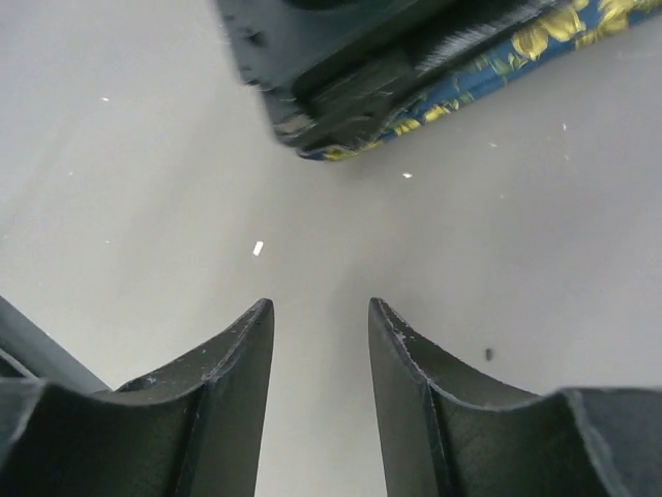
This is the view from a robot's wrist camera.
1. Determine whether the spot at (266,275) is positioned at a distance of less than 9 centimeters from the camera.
no
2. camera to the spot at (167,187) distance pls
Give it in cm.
Approximately 24.0 centimeters.
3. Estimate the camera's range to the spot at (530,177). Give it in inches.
Somewhere near 7.9 inches.
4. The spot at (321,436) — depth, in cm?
About 21.0 centimeters.
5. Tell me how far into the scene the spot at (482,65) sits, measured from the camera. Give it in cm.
It's roughly 19.3 centimeters from the lens.
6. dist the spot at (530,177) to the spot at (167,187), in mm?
201 millimeters
